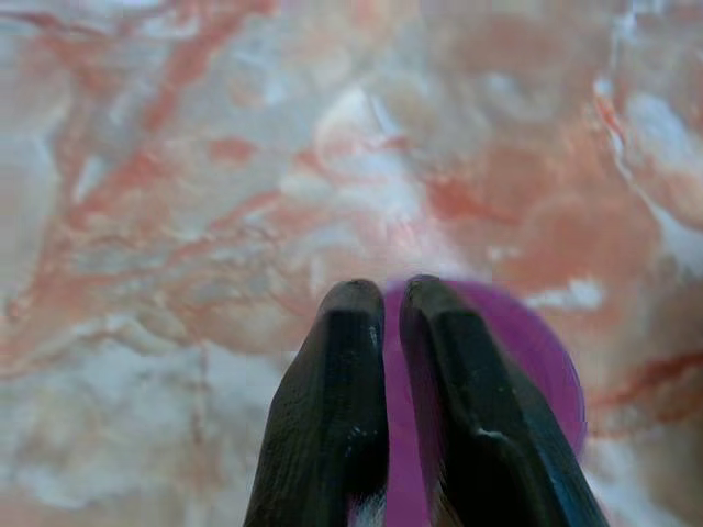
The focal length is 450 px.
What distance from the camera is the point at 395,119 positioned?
0.264 m

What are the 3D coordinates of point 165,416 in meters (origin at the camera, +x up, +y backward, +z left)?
(-0.071, -0.204, 0.088)

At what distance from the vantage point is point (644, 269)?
0.220 meters

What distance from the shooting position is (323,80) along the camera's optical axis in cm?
27.7

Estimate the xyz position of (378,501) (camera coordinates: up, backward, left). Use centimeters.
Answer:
(-3.4, -6.4, -0.3)

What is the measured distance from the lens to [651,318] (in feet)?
0.689

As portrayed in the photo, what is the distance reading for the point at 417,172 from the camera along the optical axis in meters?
0.249

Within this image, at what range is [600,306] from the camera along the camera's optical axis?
0.214 metres

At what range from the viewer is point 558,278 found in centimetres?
22.1

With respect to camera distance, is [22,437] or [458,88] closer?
[22,437]

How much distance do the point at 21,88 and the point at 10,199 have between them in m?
0.084

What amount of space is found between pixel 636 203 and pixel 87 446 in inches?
11.65

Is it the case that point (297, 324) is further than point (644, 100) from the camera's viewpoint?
No

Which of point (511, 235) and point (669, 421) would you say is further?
point (511, 235)

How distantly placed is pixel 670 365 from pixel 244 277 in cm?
20.5

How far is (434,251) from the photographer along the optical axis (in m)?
0.231

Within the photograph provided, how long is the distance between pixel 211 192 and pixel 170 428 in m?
0.124

